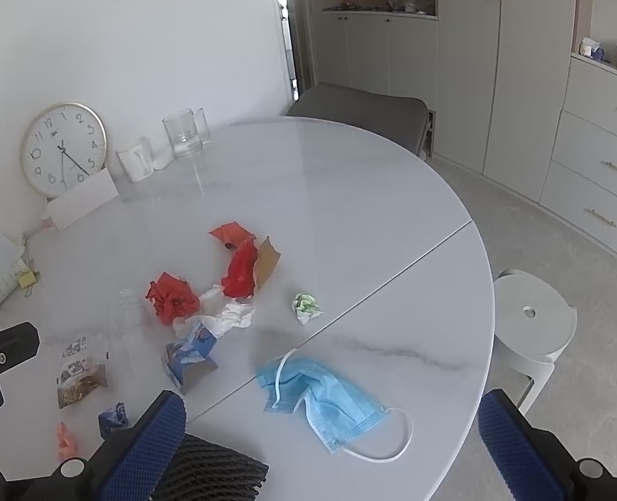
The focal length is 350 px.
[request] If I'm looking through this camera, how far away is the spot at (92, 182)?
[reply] about 0.767 m
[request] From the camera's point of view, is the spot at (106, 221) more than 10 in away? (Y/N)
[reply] Y
